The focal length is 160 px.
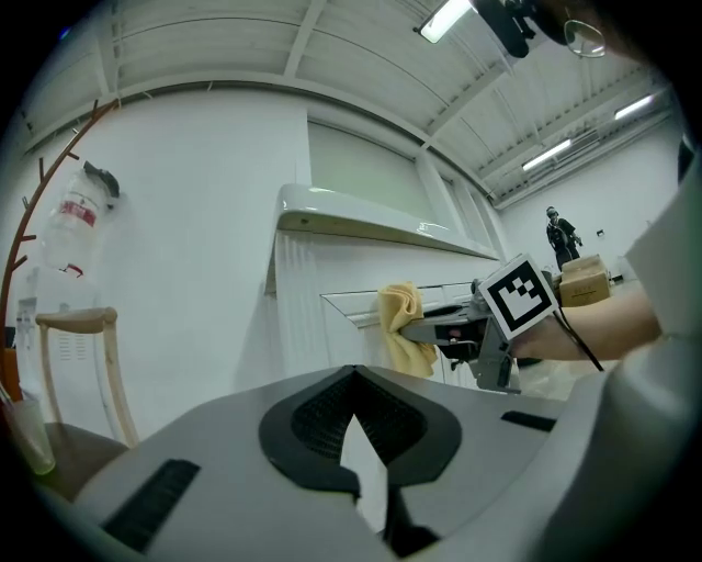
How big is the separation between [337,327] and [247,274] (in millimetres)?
569

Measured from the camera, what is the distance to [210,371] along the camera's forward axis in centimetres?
44.6

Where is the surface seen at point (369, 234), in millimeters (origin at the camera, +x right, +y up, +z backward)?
(29, 79, -267)

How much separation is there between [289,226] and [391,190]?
1571 millimetres

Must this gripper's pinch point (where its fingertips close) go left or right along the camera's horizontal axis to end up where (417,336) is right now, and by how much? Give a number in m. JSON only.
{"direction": "right", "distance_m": 0.082}

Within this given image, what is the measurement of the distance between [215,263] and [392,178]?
174.1 cm

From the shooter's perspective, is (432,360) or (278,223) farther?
(432,360)

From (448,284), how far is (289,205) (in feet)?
1.246

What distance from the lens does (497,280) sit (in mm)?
133

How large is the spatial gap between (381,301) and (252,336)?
553mm

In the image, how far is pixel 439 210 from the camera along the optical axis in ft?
5.951

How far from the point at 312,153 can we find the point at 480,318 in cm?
154.8

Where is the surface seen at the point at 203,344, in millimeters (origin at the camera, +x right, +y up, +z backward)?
(-539, -228, -462)

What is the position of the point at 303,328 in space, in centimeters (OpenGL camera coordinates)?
(-5.8, -5.6, -19.0)

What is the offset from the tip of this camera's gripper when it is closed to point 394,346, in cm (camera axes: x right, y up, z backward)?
(5.7, -4.5, -12.8)

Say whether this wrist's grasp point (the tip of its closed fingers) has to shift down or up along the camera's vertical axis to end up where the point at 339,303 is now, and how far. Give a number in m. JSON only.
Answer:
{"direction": "up", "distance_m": 0.024}

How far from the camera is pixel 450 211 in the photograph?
171.0 centimetres

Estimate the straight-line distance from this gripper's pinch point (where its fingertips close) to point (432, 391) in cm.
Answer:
5.2

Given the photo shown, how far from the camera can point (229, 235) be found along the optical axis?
0.605m

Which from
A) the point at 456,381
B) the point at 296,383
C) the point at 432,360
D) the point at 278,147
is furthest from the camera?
the point at 278,147

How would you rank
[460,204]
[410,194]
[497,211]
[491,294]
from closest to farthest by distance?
[491,294] → [410,194] → [460,204] → [497,211]

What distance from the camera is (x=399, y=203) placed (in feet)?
4.795

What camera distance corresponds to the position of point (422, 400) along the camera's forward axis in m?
0.063

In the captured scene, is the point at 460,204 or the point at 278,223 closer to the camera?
the point at 278,223

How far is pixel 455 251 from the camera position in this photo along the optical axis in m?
0.434

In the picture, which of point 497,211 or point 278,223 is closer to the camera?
point 278,223

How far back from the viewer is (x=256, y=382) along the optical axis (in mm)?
508
